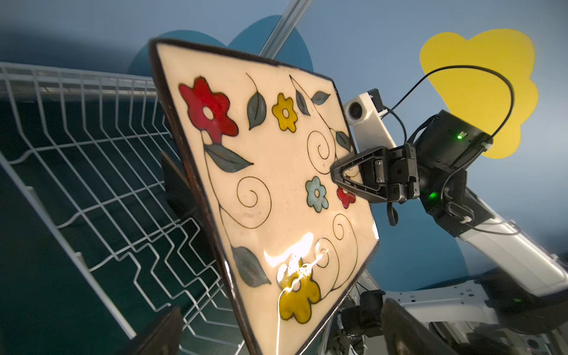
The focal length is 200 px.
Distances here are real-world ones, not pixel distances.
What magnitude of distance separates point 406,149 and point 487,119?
1.668 feet

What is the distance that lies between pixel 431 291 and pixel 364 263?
34.2 centimetres

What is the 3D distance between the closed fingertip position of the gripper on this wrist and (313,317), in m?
0.081

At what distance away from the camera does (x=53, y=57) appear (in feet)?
1.032

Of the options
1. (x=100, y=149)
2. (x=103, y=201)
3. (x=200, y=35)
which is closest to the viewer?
(x=103, y=201)

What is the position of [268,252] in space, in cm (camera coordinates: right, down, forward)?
(-0.8, 3.7, 14.0)

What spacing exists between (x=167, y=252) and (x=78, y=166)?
0.196m

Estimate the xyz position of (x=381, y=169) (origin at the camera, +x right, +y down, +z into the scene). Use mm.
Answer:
(126, -30, 247)

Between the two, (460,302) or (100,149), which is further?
(460,302)

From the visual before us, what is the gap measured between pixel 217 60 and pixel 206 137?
0.053 meters

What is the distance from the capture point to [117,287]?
295mm

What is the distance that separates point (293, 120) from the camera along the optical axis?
0.601ft

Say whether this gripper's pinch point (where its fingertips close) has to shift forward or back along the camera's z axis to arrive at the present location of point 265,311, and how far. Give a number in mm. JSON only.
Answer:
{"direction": "forward", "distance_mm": 34}

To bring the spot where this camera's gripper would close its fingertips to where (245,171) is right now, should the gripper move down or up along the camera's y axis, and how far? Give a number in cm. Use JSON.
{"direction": "up", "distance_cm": 6.6}

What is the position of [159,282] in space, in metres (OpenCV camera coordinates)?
(-0.199, 0.133, 0.328)

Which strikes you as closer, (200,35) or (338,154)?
(338,154)

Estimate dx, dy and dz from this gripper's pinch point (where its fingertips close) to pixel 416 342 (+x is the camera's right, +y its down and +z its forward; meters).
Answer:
(0.048, -0.004, -0.026)

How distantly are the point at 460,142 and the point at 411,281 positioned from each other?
711 millimetres

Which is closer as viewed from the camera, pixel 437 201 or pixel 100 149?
pixel 437 201

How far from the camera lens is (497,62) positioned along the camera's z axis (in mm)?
495

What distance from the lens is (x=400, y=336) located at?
3.01 inches

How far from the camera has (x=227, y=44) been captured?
54.6 centimetres

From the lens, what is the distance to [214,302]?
37.6 centimetres

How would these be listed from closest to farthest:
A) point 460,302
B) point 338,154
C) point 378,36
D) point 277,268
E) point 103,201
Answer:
1. point 277,268
2. point 338,154
3. point 103,201
4. point 460,302
5. point 378,36

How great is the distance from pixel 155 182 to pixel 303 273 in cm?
37.7

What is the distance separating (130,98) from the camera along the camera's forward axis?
0.389 metres

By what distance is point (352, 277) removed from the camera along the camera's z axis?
21.2 centimetres
